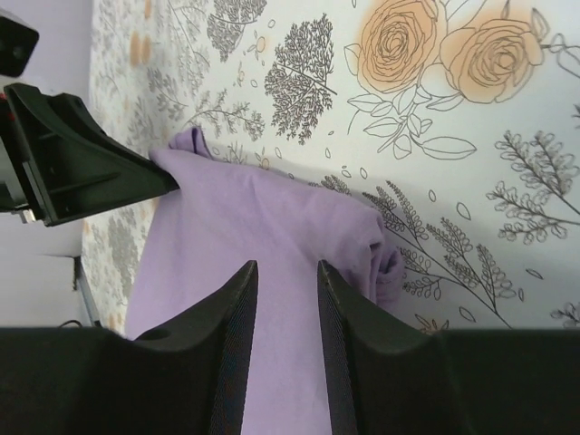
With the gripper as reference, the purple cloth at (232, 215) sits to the left.
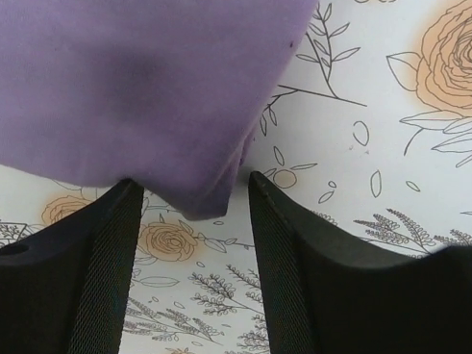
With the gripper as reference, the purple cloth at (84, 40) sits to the left.
